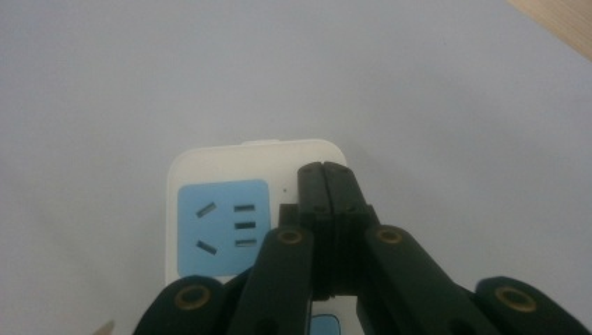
> For this image, is the spot at pixel 55,182 less than 92 mm away from the camera?
A: No B: Yes
A
> Guess how far the spot at pixel 535,168 is from the lens.
A: 152 mm B: 323 mm
A
> From where this photo was taken, how far away is the spot at pixel 87,27?
A: 353 mm B: 764 mm C: 164 mm
C
> How far does the spot at pixel 76,162 sit from the spot at pixel 535,168?
A: 423 mm B: 229 mm
B
> How far away does the spot at pixel 411,137 sit from the point where this was shot?
A: 79 mm B: 41 mm C: 154 mm D: 21 mm
C
> depth from camera for the spot at pixel 76,162
A: 306 mm B: 147 mm
B
